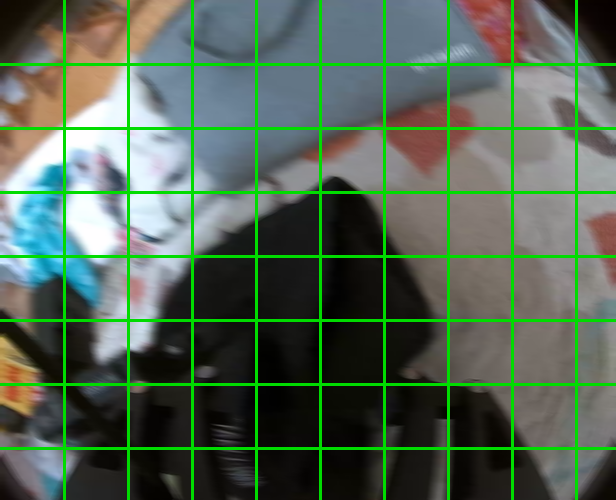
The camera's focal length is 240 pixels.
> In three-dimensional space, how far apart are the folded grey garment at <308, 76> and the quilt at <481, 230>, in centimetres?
20.8cm
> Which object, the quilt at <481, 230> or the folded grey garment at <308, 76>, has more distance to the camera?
the folded grey garment
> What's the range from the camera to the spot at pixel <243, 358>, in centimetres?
9.4cm
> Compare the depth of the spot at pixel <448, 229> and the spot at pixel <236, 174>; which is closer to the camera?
the spot at pixel <448, 229>
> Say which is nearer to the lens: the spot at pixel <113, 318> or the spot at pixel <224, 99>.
the spot at pixel <224, 99>
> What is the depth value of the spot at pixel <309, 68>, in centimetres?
17.6cm
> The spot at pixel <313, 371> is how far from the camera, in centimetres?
10.6cm
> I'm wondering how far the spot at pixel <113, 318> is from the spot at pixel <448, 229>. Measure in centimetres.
64.2cm
